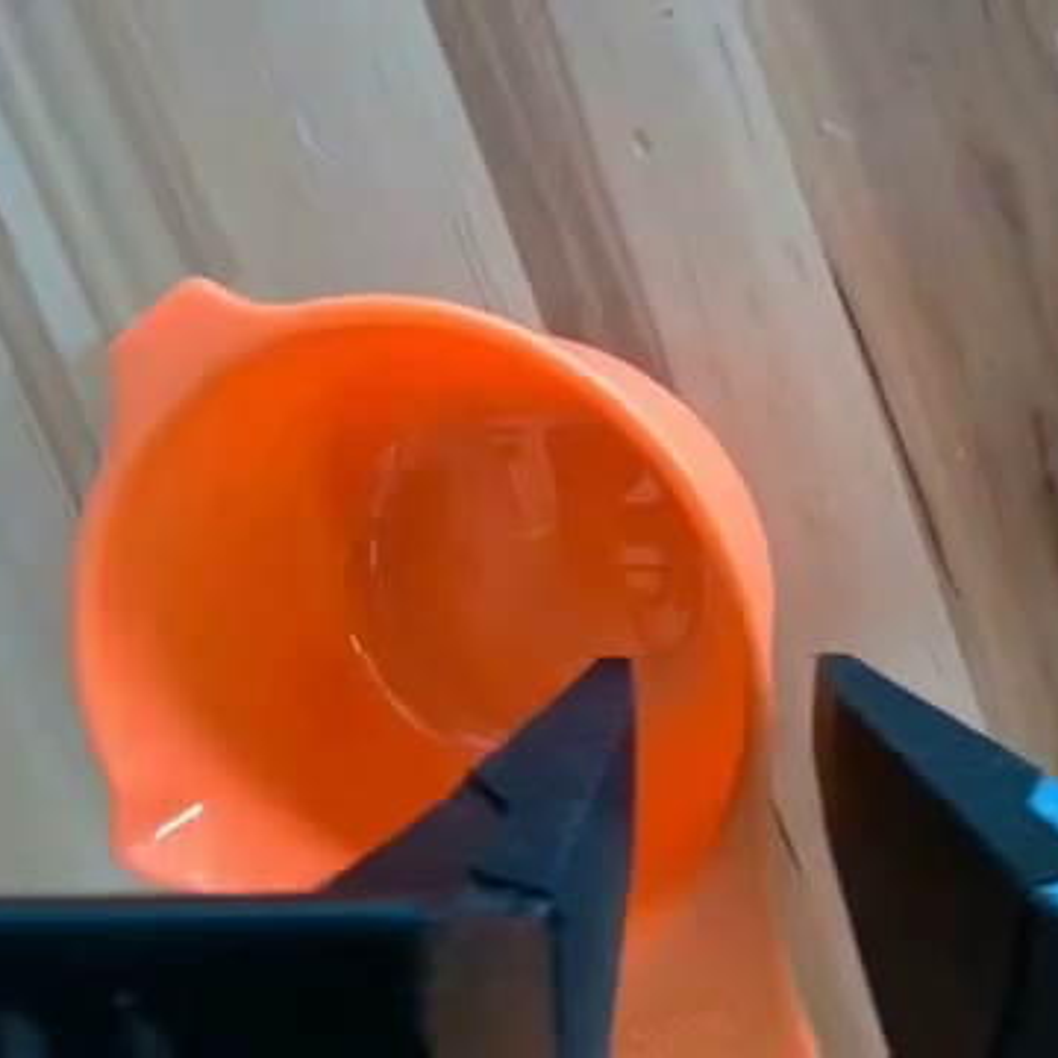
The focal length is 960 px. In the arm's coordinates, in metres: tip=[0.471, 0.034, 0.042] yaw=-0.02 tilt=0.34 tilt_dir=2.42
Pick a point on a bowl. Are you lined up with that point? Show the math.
Bowl: pixel (392, 618)
Spot straight below the gripper: (781, 609)
Offset right in the image ≈ -0.058 m
Offset up in the image ≈ -0.001 m
Image right, in the arm's axes = (cos(yaw), sin(yaw)) = (cos(-0.02), sin(-0.02)) = (1.000, -0.020)
Image up, in the arm's axes = (-sin(yaw), cos(yaw)) = (0.020, 1.000)
Move = offset right × image right + offset up × image up = -0.058 × (1.000, -0.020) + (-0.001) × (0.020, 1.000) = (-0.058, 0.000) m
New position = tip + move = (0.471, 0.034) + (-0.058, 0.000) = (0.413, 0.034) m
Length of the move = √((-0.058)² + 0.000²) = 0.058 m
Lined up (within 0.02 m)? 0.058 ≥ 0.02, so no
